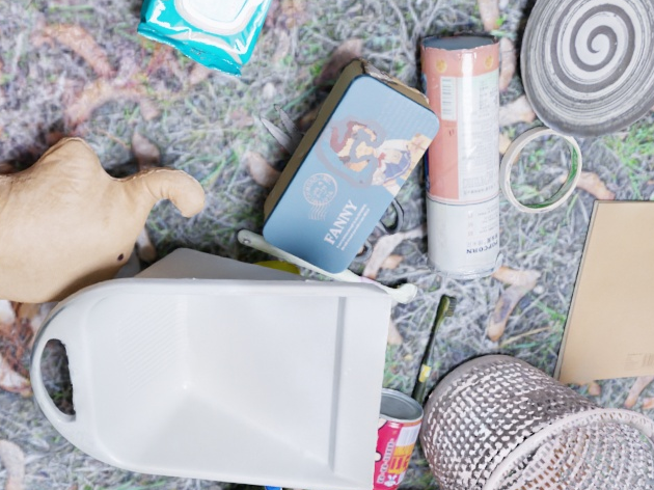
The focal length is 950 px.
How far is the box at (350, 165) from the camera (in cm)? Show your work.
Edge pixels: (399, 81), (294, 256)
Actual size across the view ≈ 17.5 cm
Size in the image = √((399 − 294)² + (256 − 81)²) = 204 px
Distance from the camera = focal length × actual size ÷ size in the image = 950 × 17.5 ÷ 204 = 81.5 cm
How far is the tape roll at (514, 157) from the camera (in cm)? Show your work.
Edge pixels: (540, 125), (540, 213)
Actual size across the view ≈ 8.6 cm
Size in the image = 213 − 125 = 88 px
Distance from the camera = focal length × actual size ÷ size in the image = 950 × 8.6 ÷ 88 = 92.8 cm
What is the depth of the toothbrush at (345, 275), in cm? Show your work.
Edge pixels: (236, 238), (416, 297)
Actual size across the view ≈ 17.7 cm
Size in the image = √((416 − 236)² + (297 − 238)²) = 189 px
Distance from the camera = focal length × actual size ÷ size in the image = 950 × 17.7 ÷ 189 = 89.0 cm
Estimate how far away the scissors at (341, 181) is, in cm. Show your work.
Edge pixels: (396, 92), (296, 257)
Actual size across the view ≈ 17.4 cm
Size in the image = √((396 − 296)² + (257 − 92)²) = 193 px
Distance from the camera = focal length × actual size ÷ size in the image = 950 × 17.4 ÷ 193 = 85.6 cm
